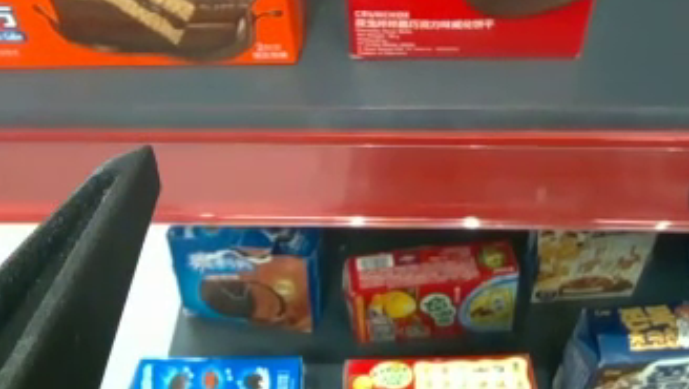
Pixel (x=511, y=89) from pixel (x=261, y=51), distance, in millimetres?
It comes to 100 mm.

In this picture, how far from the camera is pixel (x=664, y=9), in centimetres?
Roughly 30.6 cm from the viewpoint.

